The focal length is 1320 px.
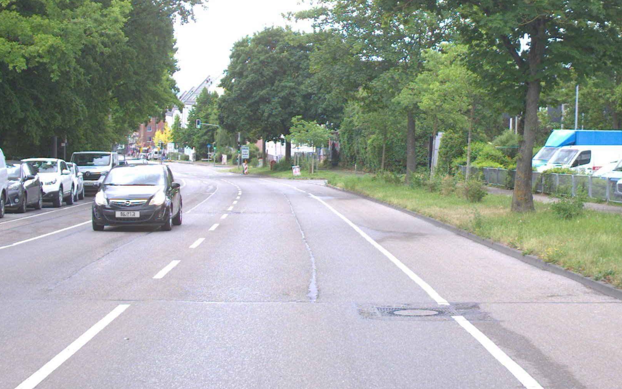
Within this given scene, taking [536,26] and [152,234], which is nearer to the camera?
[152,234]

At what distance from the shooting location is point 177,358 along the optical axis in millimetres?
10337

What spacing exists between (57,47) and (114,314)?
36.5 metres

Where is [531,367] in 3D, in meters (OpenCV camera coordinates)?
(1.68, 1.31, 10.08)

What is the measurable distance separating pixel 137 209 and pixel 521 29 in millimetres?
8971

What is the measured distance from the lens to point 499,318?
43.2 ft

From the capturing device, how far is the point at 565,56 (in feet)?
95.6

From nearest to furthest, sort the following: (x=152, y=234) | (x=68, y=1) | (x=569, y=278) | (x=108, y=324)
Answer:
(x=108, y=324) → (x=569, y=278) → (x=152, y=234) → (x=68, y=1)

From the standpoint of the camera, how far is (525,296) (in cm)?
1526

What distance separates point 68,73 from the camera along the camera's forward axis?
162ft

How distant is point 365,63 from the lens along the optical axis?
5769 cm

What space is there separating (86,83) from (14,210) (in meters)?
21.9

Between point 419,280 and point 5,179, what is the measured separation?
61.4ft

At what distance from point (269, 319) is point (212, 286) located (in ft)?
10.5

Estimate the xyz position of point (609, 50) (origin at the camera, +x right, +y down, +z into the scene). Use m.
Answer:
(6.43, -3.07, 28.44)

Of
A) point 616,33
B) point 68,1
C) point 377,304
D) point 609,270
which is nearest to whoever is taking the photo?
point 377,304

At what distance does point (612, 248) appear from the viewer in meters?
18.5

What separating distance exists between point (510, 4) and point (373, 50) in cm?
2654

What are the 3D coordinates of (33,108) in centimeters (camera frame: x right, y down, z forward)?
(-1125, -347, 5381)

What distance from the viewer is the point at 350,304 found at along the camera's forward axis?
1430 centimetres

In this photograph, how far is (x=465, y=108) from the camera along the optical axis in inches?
1937

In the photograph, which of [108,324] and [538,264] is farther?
[538,264]

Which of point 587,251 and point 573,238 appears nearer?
point 587,251
